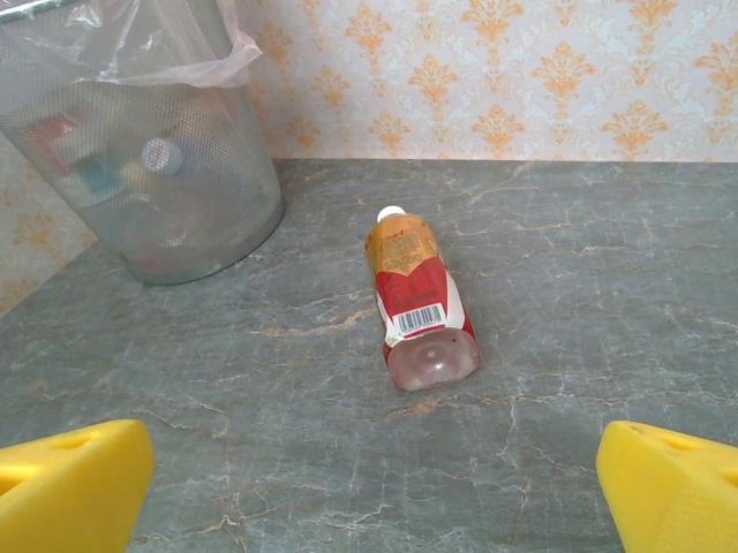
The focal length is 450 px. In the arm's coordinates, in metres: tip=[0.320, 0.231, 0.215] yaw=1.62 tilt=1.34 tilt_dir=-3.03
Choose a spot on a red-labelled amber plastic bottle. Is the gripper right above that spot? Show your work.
Red-labelled amber plastic bottle: pixel (418, 294)
Spot straight below the gripper: below the picture
Error right in the picture: about -0.003 m
Error up in the picture: about 0.182 m
Picture right, in the arm's axes = (cos(yaw), sin(yaw)) = (cos(1.62), sin(1.62)) = (-0.049, 0.999)
Picture up, in the arm's axes = (-sin(yaw), cos(yaw)) = (-0.999, -0.049)
Move = error right * picture right + error up * picture up = -0.003 * (-0.049, 0.999) + 0.182 * (-0.999, -0.049) = (-0.182, -0.012) m
Target = tip + move = (0.320, 0.231) + (-0.182, -0.012) = (0.138, 0.219) m
Length of the move = sqrt((-0.182)^2 + (-0.012)^2) = 0.182 m
Lined up (within 0.02 m)? 0.182 >= 0.02, so no
